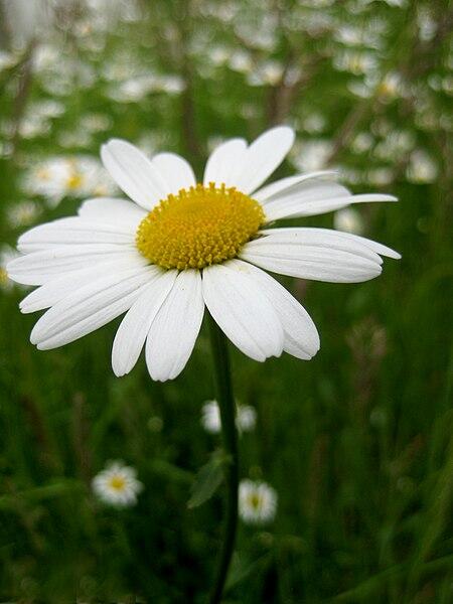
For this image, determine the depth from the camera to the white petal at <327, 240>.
4.4 in

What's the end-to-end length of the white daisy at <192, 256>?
1.9 in

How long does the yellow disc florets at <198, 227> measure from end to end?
0.7 in

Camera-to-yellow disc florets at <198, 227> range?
4.7 in

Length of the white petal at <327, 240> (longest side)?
0.7 in

